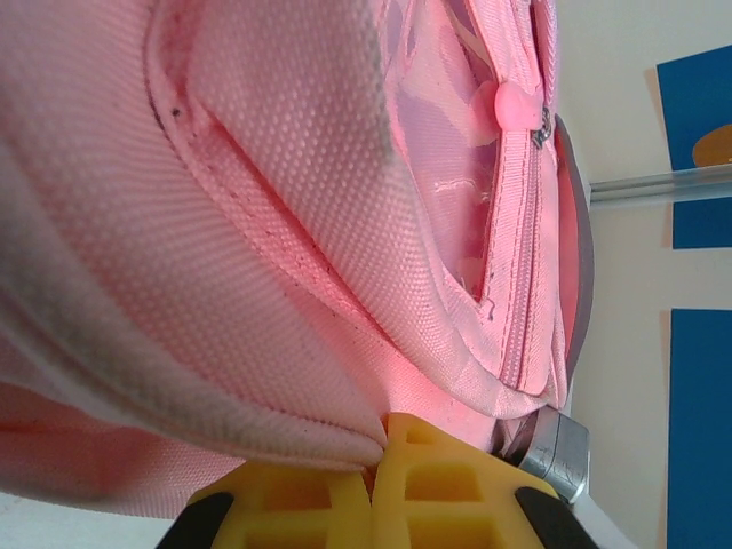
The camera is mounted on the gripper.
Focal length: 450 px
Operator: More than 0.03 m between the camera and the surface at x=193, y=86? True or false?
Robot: True.
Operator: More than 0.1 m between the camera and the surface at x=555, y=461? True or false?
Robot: True.
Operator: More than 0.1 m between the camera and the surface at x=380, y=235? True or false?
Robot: False.
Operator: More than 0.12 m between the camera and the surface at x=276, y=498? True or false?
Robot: False.
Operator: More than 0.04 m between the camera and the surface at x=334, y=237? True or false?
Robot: True.
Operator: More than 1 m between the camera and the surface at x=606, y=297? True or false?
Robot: False.
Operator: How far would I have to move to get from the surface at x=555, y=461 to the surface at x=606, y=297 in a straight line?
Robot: 0.719 m.
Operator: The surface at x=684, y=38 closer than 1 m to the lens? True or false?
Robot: True.
